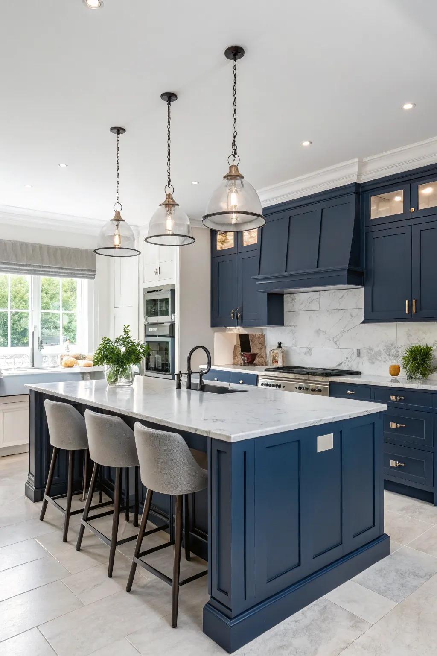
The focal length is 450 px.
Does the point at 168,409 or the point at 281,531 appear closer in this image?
the point at 281,531

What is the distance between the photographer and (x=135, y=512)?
2.88 m

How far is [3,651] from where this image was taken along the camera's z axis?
5.98ft

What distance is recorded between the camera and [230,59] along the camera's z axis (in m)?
2.38

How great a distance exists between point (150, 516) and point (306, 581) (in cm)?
126

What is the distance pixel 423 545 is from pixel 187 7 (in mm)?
3185

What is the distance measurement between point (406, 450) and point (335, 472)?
1551mm

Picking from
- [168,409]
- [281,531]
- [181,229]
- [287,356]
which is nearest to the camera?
[281,531]

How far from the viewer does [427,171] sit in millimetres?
3584

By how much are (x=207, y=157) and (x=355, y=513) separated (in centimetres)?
291

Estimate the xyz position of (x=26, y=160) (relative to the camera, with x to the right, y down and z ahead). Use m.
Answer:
(-1.65, -1.43, 3.85)

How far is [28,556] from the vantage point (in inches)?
103

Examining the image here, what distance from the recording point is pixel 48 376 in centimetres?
519

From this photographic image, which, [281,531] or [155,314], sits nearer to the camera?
[281,531]

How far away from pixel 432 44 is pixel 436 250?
1.64 m

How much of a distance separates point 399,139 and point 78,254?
410cm

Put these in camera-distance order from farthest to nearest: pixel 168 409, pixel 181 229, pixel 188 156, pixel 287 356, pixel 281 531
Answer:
pixel 287 356
pixel 188 156
pixel 181 229
pixel 168 409
pixel 281 531

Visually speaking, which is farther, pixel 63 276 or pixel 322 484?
pixel 63 276

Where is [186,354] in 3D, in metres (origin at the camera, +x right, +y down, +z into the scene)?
(-0.40, 0.32, 5.52)

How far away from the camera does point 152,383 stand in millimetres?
3598

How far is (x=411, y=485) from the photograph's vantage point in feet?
11.5

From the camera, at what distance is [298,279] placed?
442 cm

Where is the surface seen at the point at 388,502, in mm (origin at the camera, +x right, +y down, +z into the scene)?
(1320, 1353, 3479)
